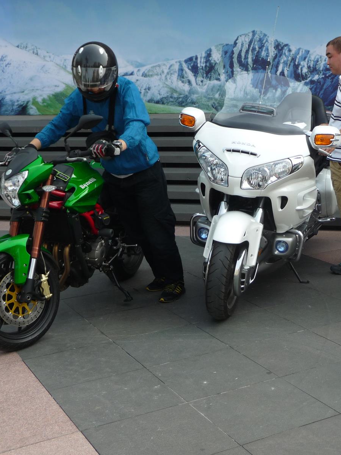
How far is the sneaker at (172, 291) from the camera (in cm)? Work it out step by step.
Edges: (160, 295), (185, 290)
Physical size across the line of sight ≈ 17.4 cm
Size in pixels = √((185 - 160)² + (295 - 290)²) = 25 px
Focal length ≈ 750 px
Distance = focal length × physical size / size in pixels = 750 × 17.4 / 25 = 522.0 cm
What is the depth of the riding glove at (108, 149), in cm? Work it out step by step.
Edges: (89, 148), (122, 148)
Physical size across the line of sight ≈ 18.8 cm
Size in pixels = 122 - 89 = 33 px
Distance = focal length × physical size / size in pixels = 750 × 18.8 / 33 = 427.3 cm
